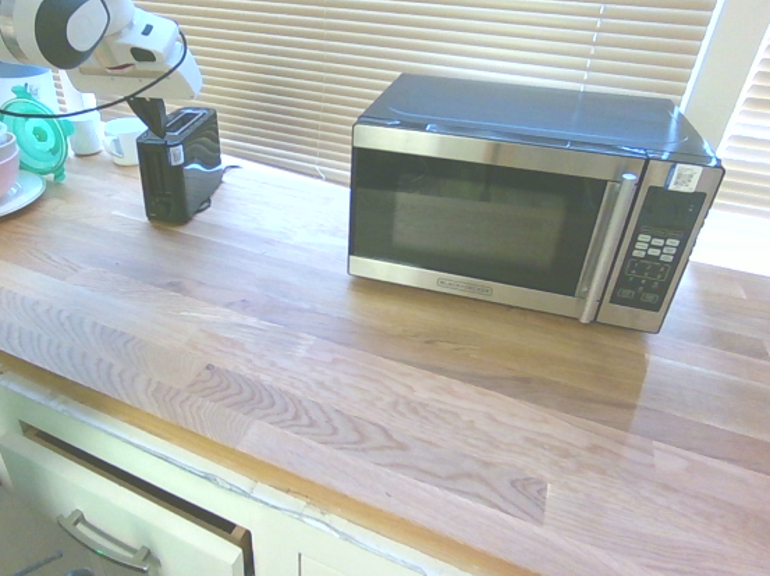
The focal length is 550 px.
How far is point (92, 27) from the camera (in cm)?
62.7
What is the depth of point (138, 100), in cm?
83.1
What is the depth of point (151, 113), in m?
0.850
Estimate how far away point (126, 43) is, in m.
0.703
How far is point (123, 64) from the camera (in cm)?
74.7
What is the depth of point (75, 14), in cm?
60.0
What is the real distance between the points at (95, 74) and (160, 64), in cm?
12.4
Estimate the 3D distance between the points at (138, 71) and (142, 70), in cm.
0.8
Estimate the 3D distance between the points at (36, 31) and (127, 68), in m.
0.190
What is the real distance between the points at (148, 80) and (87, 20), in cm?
16.2
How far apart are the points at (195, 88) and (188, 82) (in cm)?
1.7
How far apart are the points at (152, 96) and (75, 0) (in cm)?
22.5
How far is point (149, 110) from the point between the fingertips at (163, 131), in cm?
5.9
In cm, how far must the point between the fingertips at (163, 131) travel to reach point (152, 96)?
9.1
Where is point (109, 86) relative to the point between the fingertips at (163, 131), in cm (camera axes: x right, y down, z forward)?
-5.2, -4.6, -9.3
